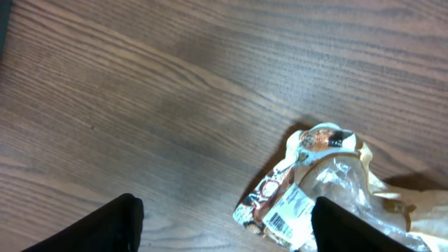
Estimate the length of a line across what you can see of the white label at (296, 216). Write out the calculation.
True span ≈ 4.8 cm
Opposite edges: (279, 236), (310, 200)
Span in the image = √((310 − 279)² + (236 − 200)²) = 48 px
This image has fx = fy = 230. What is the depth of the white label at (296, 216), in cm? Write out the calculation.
Depth = focal length × true span / span in the image = 230 × 4.8 / 48 = 23.0 cm
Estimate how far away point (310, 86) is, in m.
0.22
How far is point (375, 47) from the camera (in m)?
0.21
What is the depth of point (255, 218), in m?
0.23
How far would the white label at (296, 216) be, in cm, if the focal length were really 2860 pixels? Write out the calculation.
Depth = focal length × true span / span in the image = 2860 × 4.8 / 48 = 286.0 cm
